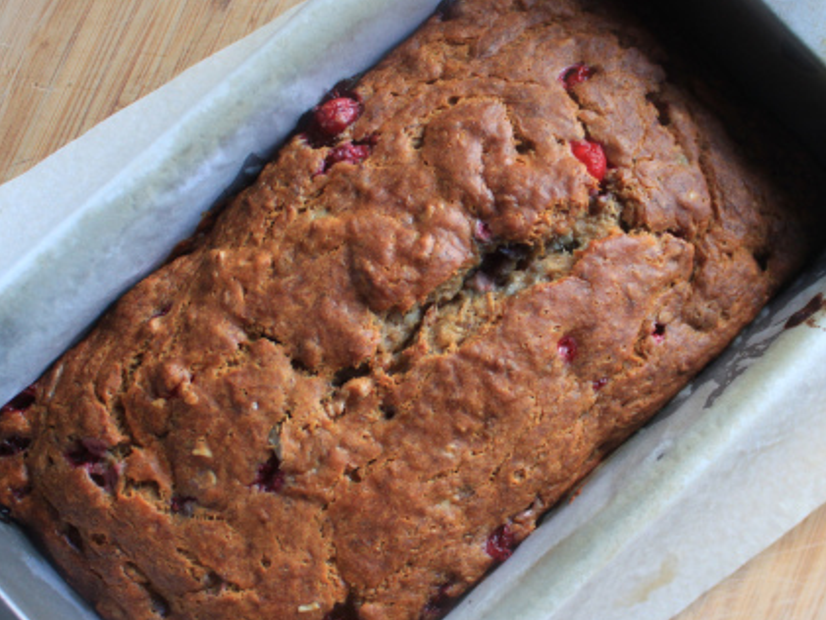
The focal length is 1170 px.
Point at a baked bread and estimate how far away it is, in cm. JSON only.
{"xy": [403, 350], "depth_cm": 29.5}
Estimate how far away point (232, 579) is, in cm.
29.4
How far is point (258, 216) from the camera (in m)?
0.30
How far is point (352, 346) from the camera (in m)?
0.29
